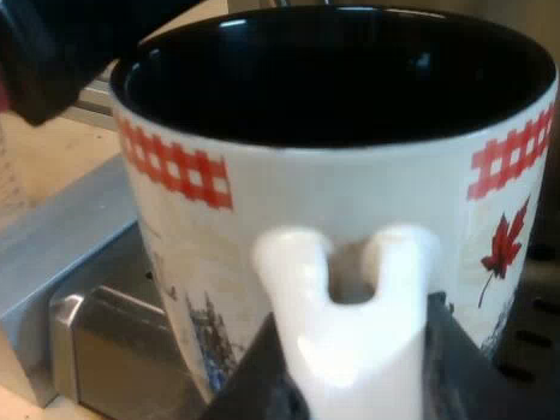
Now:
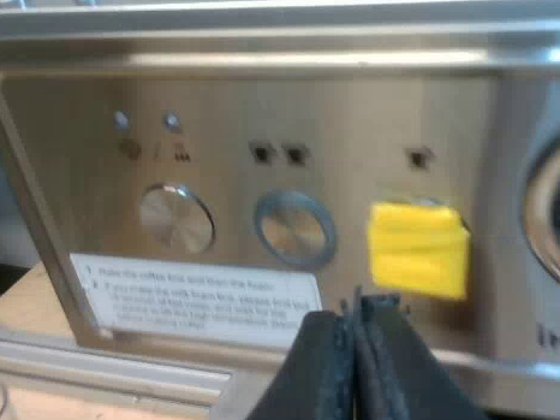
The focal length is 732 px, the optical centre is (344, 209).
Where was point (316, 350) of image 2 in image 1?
on the gripper
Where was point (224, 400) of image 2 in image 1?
hidden
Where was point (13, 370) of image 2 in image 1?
hidden
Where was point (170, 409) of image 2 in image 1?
hidden
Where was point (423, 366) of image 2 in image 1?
on the gripper
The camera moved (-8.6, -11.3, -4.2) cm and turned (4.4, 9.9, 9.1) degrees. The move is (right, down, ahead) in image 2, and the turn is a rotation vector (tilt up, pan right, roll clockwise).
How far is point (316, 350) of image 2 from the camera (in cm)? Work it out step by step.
Same point in image 1: it moves with the camera, so can't triangulate
Depth by eye ≈ 9.6 cm
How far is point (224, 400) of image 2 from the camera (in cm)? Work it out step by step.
Same point in image 1: hidden, so can't triangulate
Depth by eye ≈ 51.0 cm
